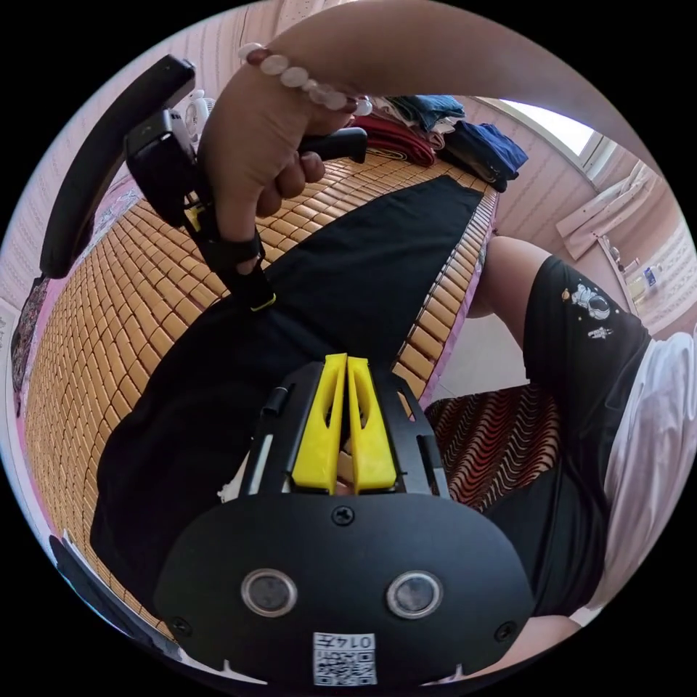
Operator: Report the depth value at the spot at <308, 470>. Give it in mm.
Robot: 62 mm
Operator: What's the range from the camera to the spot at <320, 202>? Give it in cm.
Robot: 27.4 cm
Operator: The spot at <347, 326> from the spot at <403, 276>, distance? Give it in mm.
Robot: 97 mm
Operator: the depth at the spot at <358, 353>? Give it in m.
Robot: 0.186 m
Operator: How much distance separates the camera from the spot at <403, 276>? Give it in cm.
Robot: 22.5 cm
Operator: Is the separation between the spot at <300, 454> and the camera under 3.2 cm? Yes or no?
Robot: no
